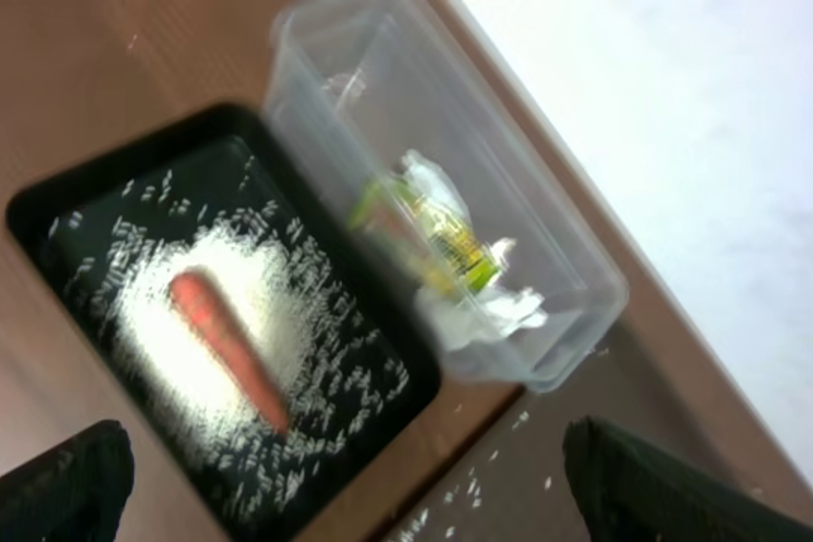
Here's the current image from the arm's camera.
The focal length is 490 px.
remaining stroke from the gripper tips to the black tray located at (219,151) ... 32.3 cm
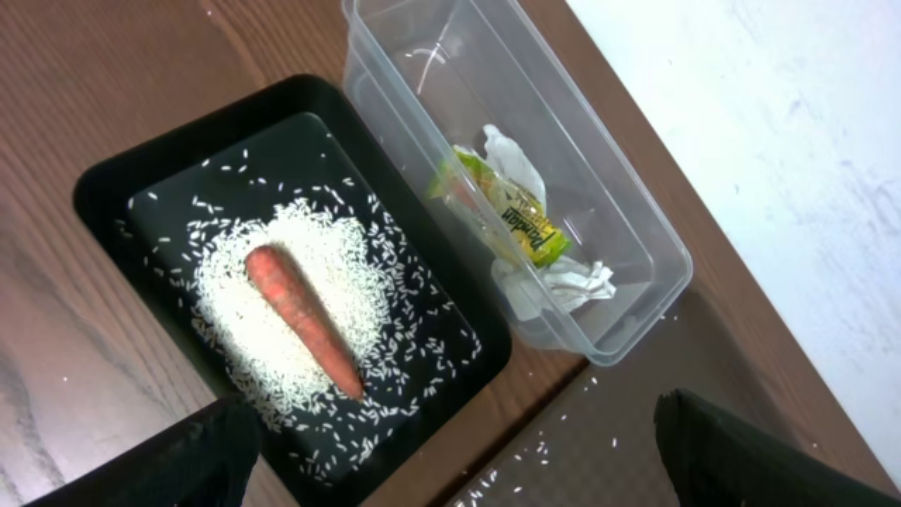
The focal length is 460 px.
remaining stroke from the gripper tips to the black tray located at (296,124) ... 30.7 cm
